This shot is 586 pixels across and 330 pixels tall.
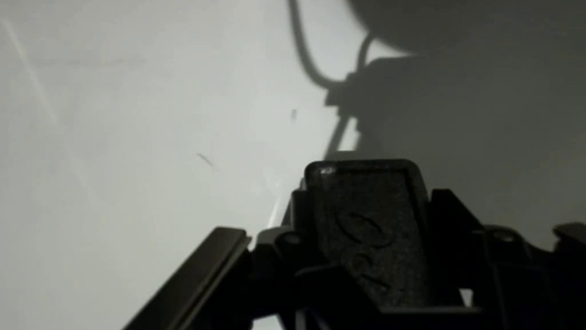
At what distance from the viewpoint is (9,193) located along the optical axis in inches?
9.62

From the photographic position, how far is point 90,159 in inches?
9.80

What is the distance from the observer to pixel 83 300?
22.1 cm

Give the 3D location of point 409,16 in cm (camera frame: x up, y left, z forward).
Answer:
(12.8, -10.0, 36.3)

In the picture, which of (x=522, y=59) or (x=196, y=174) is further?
(x=522, y=59)

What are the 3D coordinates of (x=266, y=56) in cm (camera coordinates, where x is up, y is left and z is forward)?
(8.1, 2.0, 31.6)

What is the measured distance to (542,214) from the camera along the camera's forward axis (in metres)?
0.332

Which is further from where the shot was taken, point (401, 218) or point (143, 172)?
point (143, 172)

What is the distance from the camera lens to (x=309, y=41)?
0.333 meters

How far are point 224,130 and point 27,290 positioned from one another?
13.9cm

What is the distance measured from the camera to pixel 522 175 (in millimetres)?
333

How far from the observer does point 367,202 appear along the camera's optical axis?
161mm

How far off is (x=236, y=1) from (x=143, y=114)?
0.151 meters

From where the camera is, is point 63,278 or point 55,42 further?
point 55,42

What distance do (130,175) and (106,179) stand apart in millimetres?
14

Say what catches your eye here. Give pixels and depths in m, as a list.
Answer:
- whiteboard eraser (376, 187): 0.165 m

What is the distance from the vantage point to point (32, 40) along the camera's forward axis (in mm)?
317
